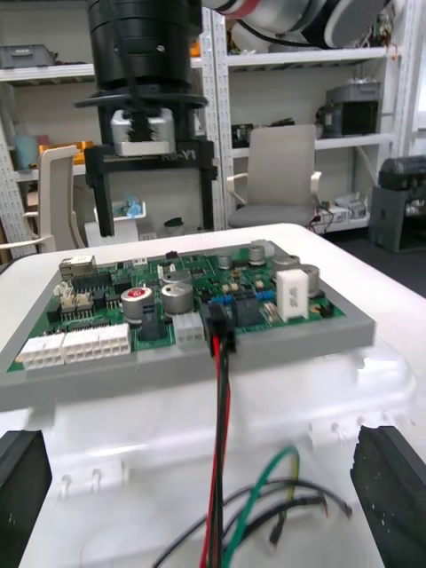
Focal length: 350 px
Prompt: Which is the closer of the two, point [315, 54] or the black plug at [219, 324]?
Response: The black plug at [219, 324]

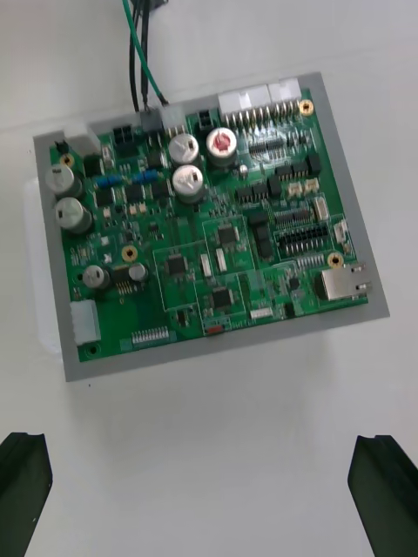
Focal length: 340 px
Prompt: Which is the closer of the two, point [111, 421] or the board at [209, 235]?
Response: The board at [209, 235]

